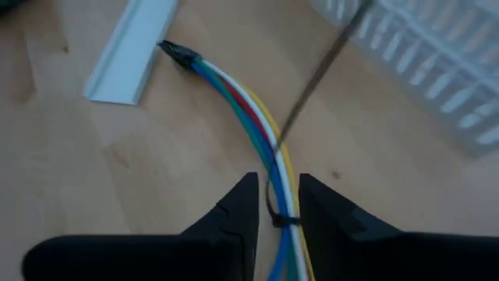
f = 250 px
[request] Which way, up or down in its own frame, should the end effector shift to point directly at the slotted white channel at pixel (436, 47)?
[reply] Up.
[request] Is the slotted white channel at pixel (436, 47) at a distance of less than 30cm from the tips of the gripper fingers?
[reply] Yes.
